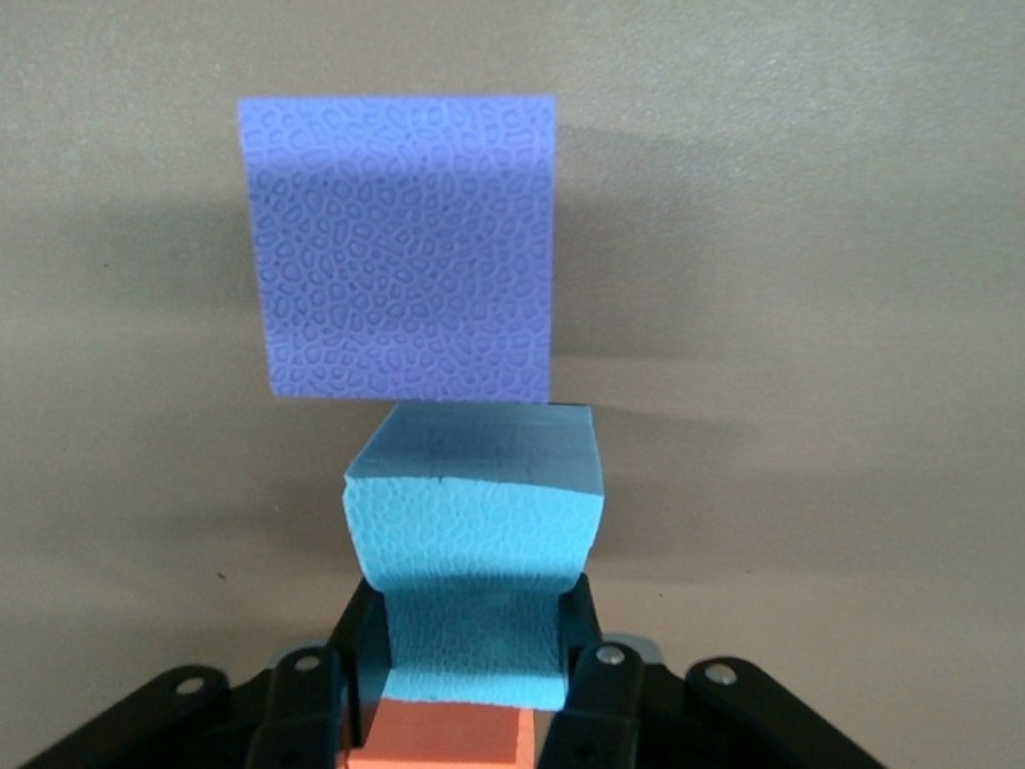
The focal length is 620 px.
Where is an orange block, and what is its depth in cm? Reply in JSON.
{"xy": [414, 736], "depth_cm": 18.2}
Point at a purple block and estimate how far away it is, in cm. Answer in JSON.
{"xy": [401, 209], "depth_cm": 11.9}
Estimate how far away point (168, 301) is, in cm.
19.5
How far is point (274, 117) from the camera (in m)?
0.113
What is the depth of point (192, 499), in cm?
21.8
